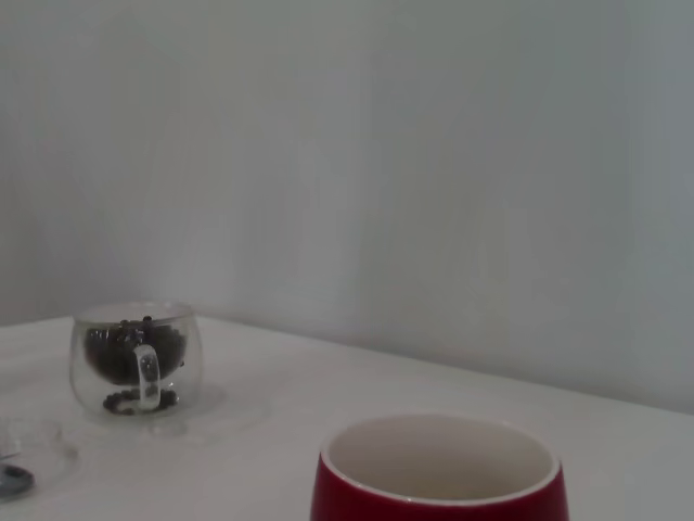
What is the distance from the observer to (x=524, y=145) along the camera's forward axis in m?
0.540

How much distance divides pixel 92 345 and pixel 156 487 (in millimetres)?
127

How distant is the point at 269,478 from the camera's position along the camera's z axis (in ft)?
1.291

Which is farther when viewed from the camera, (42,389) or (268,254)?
(268,254)

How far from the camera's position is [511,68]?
537mm

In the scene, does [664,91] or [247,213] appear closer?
[664,91]

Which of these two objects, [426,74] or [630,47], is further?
[426,74]

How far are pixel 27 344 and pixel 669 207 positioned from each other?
619mm

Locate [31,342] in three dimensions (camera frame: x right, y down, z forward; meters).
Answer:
(-0.340, 0.085, 0.699)

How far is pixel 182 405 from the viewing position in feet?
1.630

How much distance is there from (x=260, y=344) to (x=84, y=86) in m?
0.467

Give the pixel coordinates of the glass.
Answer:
[135, 359]

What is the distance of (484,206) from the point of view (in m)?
0.568

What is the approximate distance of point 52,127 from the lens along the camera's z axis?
0.949m

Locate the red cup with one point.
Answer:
(440, 480)

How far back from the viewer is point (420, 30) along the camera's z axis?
1.905ft

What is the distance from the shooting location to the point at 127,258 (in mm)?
881

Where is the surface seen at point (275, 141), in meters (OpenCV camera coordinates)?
(-0.083, -0.128, 0.697)

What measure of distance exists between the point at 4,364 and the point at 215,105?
0.344 m
